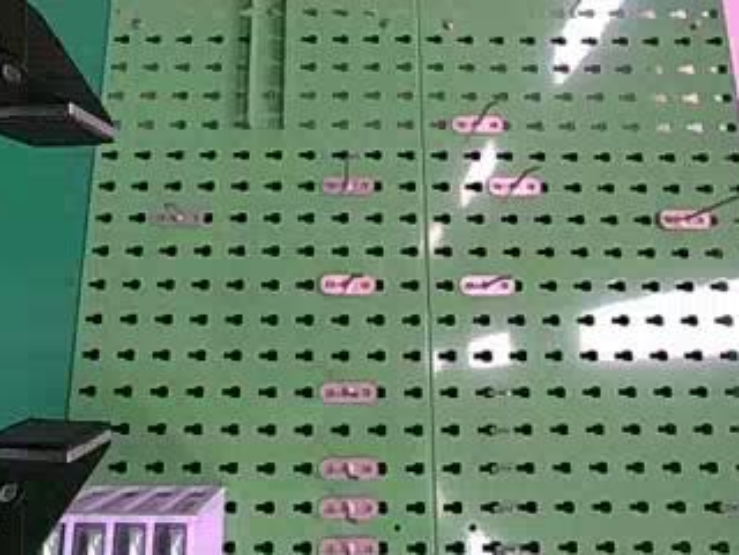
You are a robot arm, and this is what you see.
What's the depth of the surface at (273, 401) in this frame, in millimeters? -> 674 mm
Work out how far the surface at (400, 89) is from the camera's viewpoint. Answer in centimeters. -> 78.2 cm
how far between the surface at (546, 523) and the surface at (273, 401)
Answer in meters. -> 0.397 m
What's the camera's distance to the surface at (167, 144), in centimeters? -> 73.6 cm
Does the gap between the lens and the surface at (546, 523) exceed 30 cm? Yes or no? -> yes
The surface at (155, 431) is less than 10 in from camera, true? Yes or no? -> no
